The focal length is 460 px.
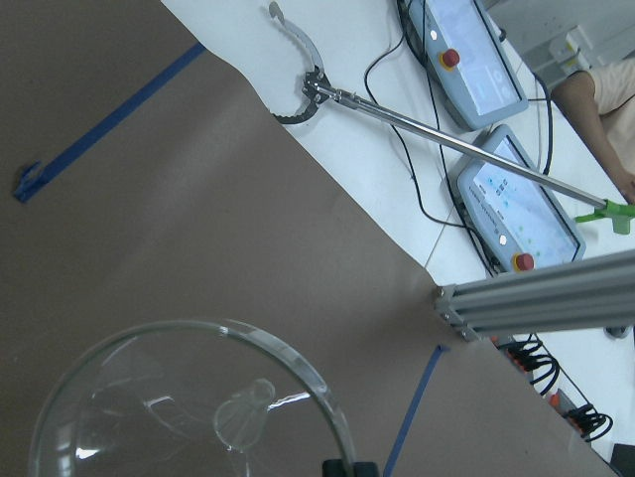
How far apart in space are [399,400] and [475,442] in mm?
118

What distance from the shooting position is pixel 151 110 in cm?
41.3

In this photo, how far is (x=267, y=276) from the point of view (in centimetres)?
43.4

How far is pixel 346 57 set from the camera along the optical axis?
0.687 metres

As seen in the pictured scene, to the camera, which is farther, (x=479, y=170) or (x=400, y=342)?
(x=479, y=170)

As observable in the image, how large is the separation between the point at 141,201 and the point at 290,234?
0.462ft

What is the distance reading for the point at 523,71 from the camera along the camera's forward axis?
90.9 cm

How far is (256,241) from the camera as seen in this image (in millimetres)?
436

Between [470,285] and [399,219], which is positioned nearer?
[470,285]

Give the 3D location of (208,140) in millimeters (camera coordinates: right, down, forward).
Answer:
(-103, -94, 435)

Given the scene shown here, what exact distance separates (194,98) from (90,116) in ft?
0.311

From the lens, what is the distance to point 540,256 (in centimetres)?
78.3

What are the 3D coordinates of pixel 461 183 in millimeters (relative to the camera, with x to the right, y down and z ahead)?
(228, -90, 728)

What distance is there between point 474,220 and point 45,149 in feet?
1.933

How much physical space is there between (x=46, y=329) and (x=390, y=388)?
12.55 inches

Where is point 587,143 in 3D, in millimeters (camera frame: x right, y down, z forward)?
(605, -217, 1029)

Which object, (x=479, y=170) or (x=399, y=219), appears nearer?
(x=399, y=219)

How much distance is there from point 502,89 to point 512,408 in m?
0.543

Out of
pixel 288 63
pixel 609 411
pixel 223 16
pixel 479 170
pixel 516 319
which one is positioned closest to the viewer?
pixel 516 319

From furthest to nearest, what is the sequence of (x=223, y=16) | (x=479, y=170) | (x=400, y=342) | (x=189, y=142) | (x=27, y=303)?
(x=479, y=170)
(x=223, y=16)
(x=400, y=342)
(x=189, y=142)
(x=27, y=303)

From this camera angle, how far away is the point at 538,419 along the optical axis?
1.894 feet

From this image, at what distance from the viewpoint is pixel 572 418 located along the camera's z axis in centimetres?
70.0

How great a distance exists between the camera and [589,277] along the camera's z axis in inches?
16.12
